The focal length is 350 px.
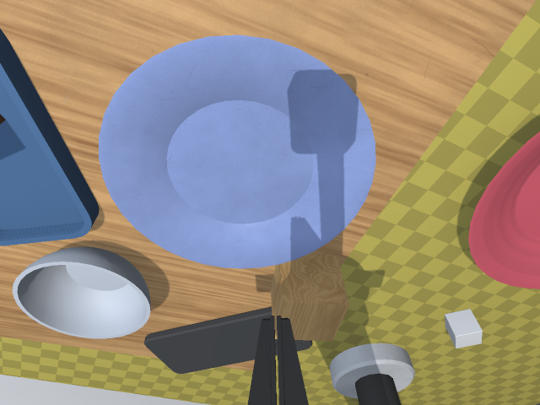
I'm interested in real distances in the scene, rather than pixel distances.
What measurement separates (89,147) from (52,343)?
0.806ft

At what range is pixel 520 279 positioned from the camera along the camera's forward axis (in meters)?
0.27

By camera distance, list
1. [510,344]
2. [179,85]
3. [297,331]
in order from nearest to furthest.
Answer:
[179,85] < [297,331] < [510,344]

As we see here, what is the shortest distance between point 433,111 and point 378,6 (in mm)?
69

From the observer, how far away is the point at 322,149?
0.21 meters

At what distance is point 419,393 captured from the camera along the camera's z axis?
450 millimetres

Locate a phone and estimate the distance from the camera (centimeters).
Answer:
(212,342), 33.7 centimeters

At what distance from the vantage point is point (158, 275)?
0.28 meters

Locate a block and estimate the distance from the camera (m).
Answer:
(310,296), 0.241 m

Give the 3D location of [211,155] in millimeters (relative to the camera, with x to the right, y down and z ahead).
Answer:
(-36, -28, 210)

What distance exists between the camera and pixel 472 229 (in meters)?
0.23

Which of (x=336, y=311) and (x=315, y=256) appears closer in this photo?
(x=336, y=311)

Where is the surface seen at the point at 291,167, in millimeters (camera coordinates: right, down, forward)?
(14, -22, 217)

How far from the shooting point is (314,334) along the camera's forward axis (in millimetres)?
261

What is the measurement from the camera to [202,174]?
21.8cm

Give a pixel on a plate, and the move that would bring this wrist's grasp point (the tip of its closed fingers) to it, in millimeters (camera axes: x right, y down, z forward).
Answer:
(237, 152), offset (-22, -72, 96)

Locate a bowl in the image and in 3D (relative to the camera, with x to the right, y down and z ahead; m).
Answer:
(84,293), at (-0.152, 0.074, 0.284)

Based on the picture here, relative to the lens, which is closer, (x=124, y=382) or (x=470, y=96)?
(x=470, y=96)

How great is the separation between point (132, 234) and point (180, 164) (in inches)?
3.09

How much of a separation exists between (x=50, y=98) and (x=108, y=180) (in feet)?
0.17

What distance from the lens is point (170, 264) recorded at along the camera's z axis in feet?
0.91
